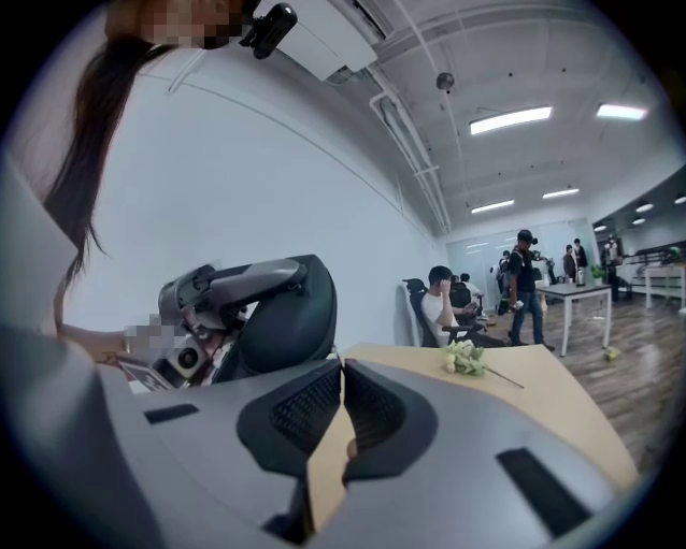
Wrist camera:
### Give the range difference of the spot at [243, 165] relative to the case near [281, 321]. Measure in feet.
1.6 feet.

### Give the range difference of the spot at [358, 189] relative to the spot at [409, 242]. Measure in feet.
-2.9 feet.

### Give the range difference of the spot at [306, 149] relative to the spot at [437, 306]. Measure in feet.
-1.1 feet.

